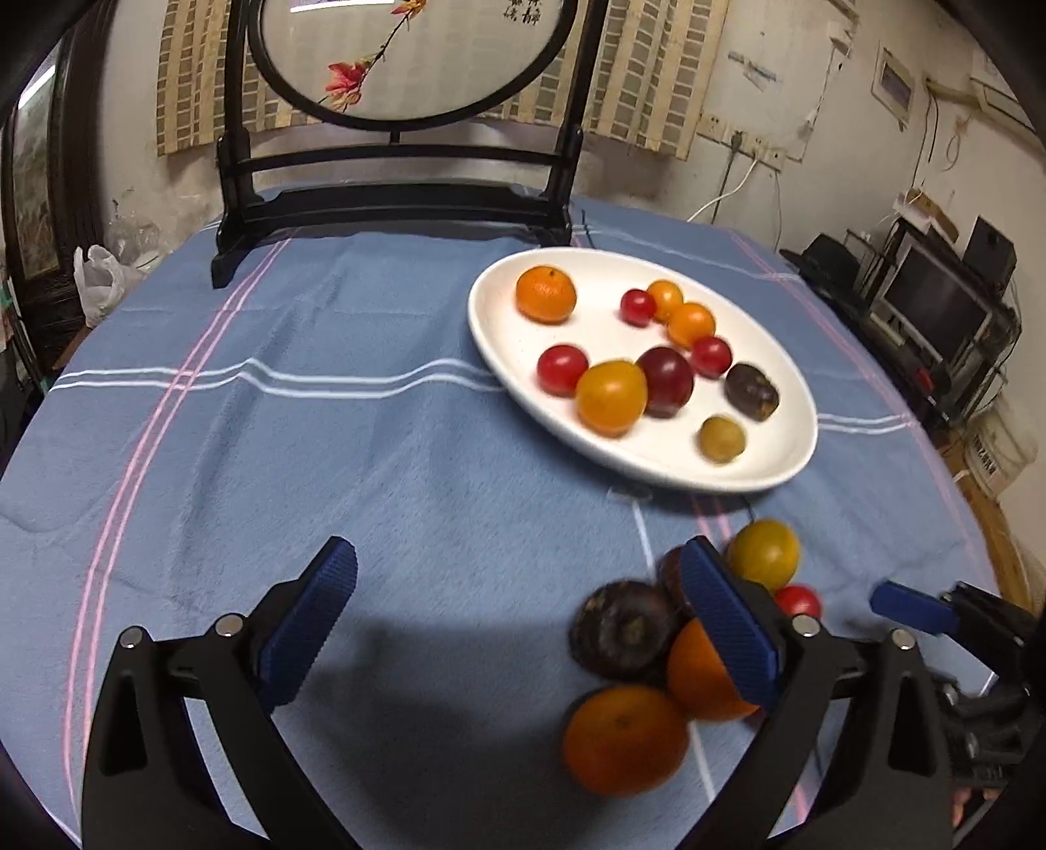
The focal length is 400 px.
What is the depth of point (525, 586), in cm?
16.0
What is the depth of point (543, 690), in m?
0.13
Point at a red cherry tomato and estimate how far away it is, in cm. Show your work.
Location: (561, 367)
Opposite edges: (548, 392), (572, 346)
Apparent span = √((572 - 548)² + (392 - 346)²) = 52 px
Physical span ≈ 2.9 cm
Distance from the camera = focal length · physical span / apparent span = 400 · 2.9 / 52 = 22.3 cm
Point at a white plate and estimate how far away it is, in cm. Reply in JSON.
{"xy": [659, 450], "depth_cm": 21.7}
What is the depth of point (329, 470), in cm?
18.0
